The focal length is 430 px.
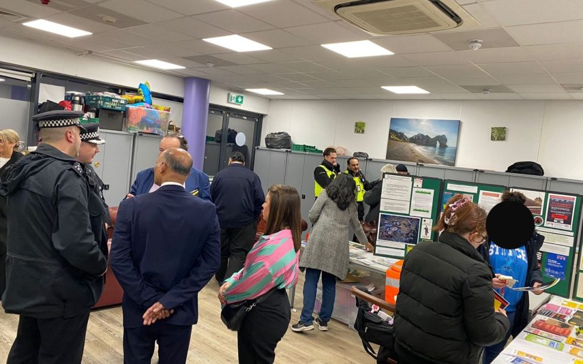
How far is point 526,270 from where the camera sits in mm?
2994

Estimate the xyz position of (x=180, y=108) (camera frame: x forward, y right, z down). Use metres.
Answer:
(8.64, -2.23, -1.47)

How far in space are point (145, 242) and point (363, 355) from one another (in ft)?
7.90

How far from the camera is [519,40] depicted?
3.87 m

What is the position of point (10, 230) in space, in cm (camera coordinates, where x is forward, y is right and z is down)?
(206, -134, 23)

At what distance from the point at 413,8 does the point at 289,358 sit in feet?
9.19

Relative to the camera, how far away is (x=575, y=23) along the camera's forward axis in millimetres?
3344

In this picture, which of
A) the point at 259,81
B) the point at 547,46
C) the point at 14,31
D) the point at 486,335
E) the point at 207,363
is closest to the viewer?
the point at 486,335

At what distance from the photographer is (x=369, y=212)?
19.5 ft

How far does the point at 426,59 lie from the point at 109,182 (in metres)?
4.86

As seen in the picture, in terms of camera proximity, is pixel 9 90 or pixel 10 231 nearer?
pixel 10 231

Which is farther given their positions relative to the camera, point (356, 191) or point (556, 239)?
point (356, 191)

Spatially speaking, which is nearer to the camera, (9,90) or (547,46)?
(547,46)

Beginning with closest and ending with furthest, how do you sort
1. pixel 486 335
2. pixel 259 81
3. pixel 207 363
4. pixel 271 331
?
pixel 486 335
pixel 271 331
pixel 207 363
pixel 259 81

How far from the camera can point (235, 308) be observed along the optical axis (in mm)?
2211

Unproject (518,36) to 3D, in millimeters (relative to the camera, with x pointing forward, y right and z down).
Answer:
(3773, 1986, -1270)

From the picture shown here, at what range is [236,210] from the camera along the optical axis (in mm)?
4625

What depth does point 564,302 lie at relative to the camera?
10.4ft

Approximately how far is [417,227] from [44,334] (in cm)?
298

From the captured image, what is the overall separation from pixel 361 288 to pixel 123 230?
151cm

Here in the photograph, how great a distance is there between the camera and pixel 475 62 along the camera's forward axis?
4.84 m

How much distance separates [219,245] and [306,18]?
8.40ft

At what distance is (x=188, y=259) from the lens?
6.77ft
